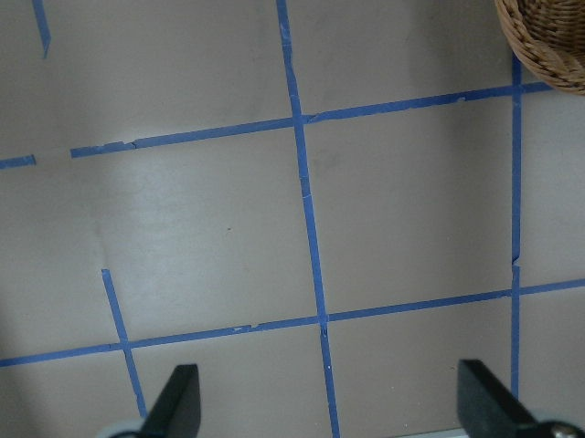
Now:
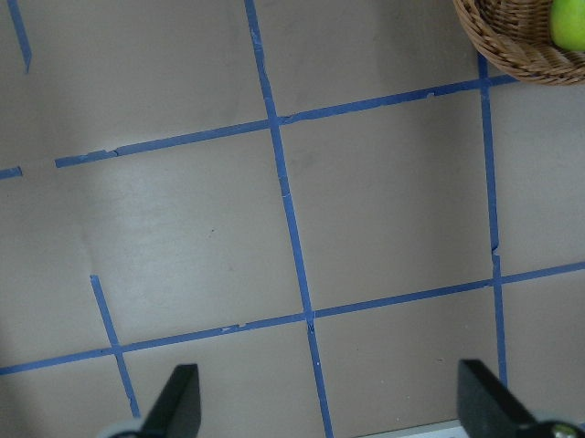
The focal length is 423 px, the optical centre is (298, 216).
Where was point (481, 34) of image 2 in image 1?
[521, 40]
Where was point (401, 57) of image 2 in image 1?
[434, 59]
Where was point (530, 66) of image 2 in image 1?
[569, 76]
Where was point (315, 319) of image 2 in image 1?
[329, 323]
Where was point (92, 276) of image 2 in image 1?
[104, 271]
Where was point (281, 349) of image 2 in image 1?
[293, 352]
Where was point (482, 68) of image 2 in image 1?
[516, 75]
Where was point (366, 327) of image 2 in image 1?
[380, 332]
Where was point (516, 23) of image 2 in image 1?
[555, 29]
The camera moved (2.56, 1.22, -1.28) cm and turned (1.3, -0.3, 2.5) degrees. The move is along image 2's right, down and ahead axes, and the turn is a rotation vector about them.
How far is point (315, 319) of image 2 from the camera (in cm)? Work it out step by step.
Same point in image 1: (329, 323)
Lens distortion: small
With the camera's turn undone = (329, 323) rotated by (-1.3, 0.3, -2.5) degrees = (336, 332)
Shift in x = 336 - 315 = 21 px
Pixels from centre = 336 - 298 = 38 px
Depth = (focal length * move right - pixels from centre * move ahead) / shift = (423 * 2.56 - 38 * (-1.28)) / 21 = (1082.88 - (-48.64)) / 21 = 1131.52 / 21 = 53.9 cm
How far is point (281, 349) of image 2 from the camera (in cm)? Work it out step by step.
Same point in image 1: (293, 352)
Lens distortion: small
With the camera's turn undone = (293, 352) rotated by (-1.3, 0.3, -2.5) degrees = (301, 363)
Shift in x = 301 - 281 = 20 px
Pixels from centre = 301 - 298 = 3 px
Depth = (focal length * move right - pixels from centre * move ahead) / shift = (423 * 2.56 - 3 * (-1.28)) / 20 = (1082.88 - (-3.84)) / 20 = 1086.72 / 20 = 54.3 cm
